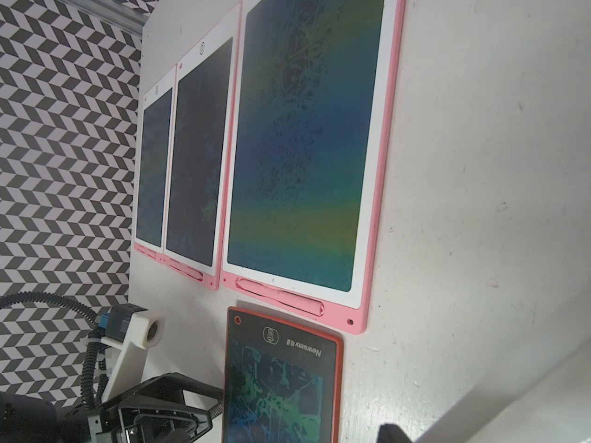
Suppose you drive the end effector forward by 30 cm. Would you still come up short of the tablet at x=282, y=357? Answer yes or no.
no

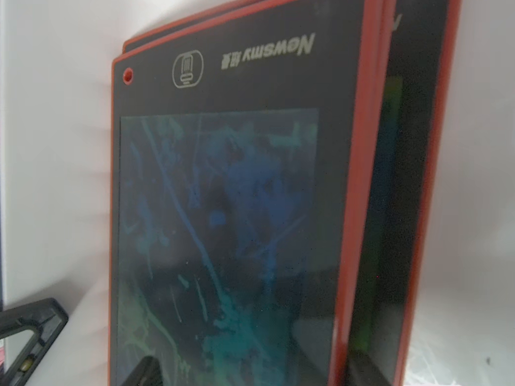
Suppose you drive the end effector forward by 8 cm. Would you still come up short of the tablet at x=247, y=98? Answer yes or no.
no

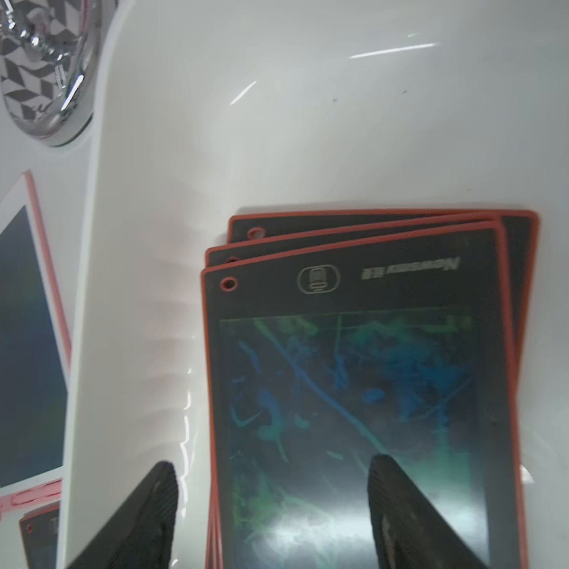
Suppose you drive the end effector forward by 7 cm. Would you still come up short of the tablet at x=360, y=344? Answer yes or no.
no

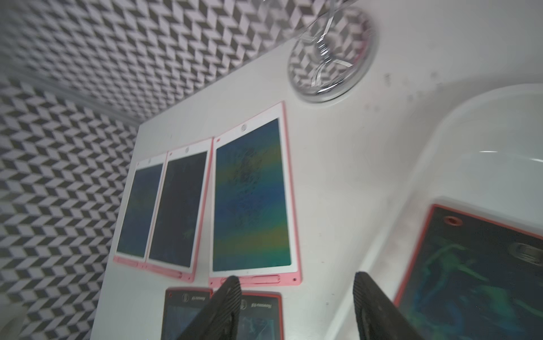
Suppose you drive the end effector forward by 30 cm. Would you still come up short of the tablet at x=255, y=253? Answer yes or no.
no

